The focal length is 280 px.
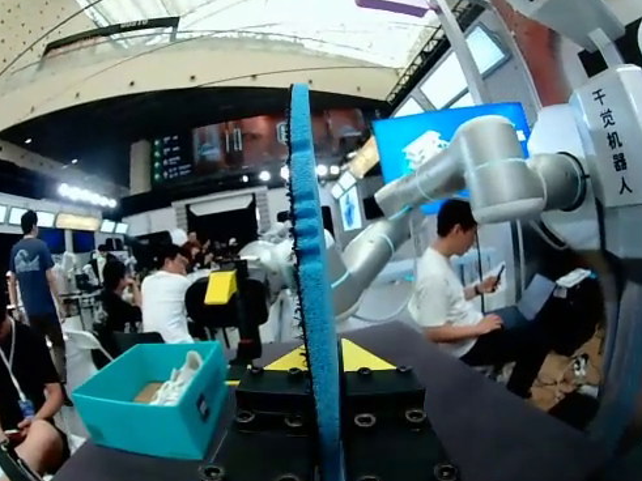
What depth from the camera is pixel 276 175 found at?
6.153 meters

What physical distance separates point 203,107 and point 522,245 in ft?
21.015

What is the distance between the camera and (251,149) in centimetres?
606.0

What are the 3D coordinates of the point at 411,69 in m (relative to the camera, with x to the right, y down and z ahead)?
(1.869, -3.580, 4.788)

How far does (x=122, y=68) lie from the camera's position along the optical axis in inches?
151.52

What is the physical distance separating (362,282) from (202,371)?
1.363 feet

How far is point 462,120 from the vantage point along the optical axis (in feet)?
4.783

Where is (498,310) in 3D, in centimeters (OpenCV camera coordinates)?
(100.8, 40.5, 130.7)

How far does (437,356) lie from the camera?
0.704m

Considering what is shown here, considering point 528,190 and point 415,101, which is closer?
point 528,190

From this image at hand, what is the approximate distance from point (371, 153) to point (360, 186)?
0.860 metres

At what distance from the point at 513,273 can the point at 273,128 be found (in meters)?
5.861

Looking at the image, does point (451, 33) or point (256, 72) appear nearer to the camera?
point (451, 33)

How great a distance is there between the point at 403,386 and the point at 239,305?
11.32 inches

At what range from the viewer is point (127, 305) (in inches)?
65.75

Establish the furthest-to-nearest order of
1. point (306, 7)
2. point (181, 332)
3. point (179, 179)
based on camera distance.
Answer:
point (179, 179), point (306, 7), point (181, 332)

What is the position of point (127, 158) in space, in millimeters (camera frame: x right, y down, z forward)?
(-4888, -2015, 5501)

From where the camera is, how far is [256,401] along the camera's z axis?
70 millimetres

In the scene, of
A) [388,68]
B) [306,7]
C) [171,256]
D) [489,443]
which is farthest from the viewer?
[388,68]

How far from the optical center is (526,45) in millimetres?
1524

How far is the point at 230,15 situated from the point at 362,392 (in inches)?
236.24

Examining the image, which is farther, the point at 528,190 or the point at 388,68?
the point at 388,68

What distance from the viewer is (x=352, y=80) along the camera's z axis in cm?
542.7
